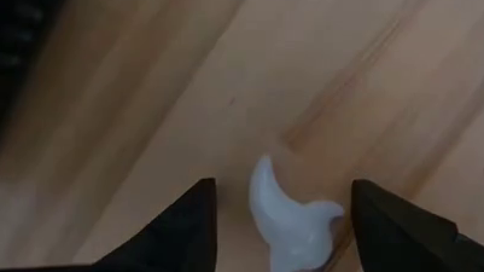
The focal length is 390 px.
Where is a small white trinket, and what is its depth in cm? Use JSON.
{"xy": [291, 233], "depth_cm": 10.7}
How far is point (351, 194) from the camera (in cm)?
10.6
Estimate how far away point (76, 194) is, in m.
0.112
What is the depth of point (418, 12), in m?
0.101
